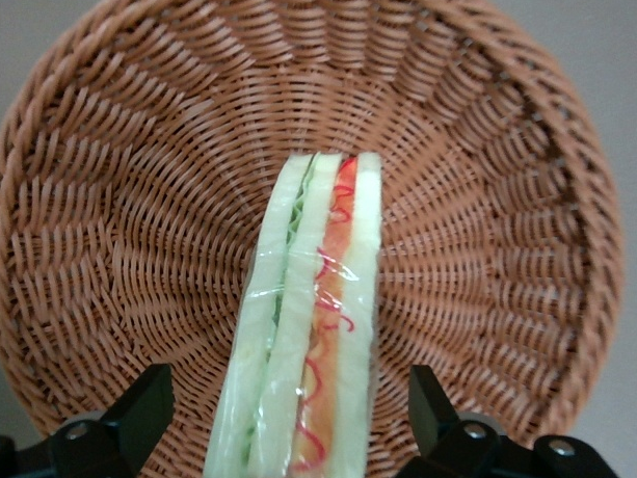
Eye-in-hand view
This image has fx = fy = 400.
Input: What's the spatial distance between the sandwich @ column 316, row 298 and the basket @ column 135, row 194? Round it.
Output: 5 in.
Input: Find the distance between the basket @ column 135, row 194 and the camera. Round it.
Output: 9 in.
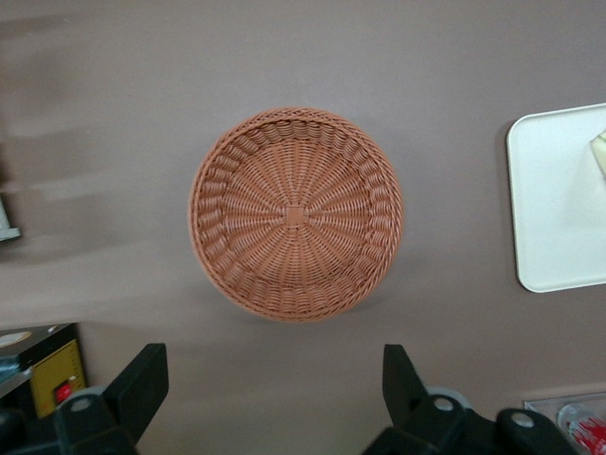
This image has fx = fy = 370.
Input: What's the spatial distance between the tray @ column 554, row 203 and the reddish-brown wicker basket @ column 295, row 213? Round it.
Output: 15 in.
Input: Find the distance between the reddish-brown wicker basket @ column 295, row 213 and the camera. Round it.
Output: 21 in.
